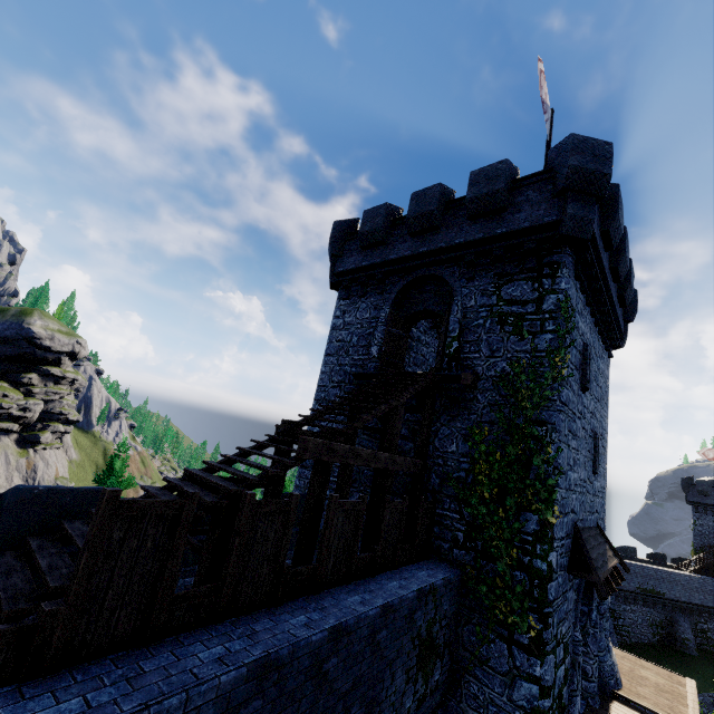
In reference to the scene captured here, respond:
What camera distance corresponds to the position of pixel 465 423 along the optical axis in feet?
36.6

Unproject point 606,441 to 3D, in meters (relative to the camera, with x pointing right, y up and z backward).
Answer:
(11.33, -3.83, -16.22)

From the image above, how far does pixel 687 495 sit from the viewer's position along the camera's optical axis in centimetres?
4506

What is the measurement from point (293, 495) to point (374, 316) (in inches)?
402

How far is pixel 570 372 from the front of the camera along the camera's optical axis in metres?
10.7

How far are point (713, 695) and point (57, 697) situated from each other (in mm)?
44813

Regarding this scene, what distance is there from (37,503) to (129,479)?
12601 millimetres

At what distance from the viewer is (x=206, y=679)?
378 cm

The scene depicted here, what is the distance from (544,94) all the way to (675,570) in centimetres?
4755

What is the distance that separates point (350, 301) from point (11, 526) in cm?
1304

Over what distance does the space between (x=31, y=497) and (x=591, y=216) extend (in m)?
14.6

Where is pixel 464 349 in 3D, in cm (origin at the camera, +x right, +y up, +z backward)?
(361, 24, -1198)

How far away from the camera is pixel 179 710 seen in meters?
3.50

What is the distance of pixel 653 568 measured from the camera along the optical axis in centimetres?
3622

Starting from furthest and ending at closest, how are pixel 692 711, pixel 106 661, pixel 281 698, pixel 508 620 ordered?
pixel 692 711 → pixel 508 620 → pixel 281 698 → pixel 106 661

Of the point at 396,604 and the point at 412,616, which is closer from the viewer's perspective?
the point at 396,604

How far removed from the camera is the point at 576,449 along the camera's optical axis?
11.1m

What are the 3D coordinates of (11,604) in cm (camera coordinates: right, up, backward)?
(-385, -276, -398)

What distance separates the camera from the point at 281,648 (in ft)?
15.1

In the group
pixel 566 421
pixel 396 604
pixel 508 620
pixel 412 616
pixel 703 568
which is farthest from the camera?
pixel 703 568

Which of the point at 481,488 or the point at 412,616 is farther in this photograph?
the point at 481,488

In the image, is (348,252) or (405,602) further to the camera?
(348,252)

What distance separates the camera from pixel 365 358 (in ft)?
48.3
